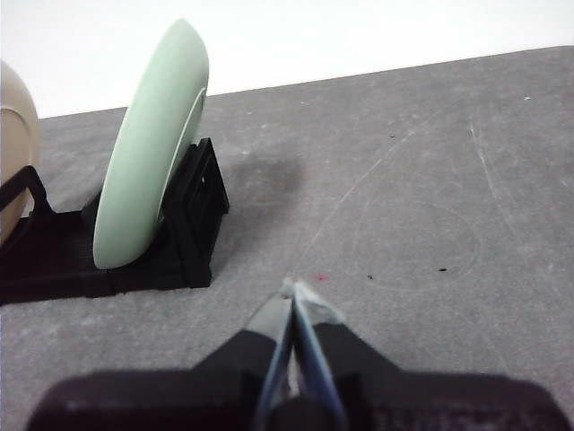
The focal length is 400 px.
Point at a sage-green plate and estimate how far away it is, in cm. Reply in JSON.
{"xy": [158, 129], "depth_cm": 23.9}
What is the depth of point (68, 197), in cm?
49.2
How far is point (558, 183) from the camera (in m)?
0.363
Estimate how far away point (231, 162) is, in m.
0.504
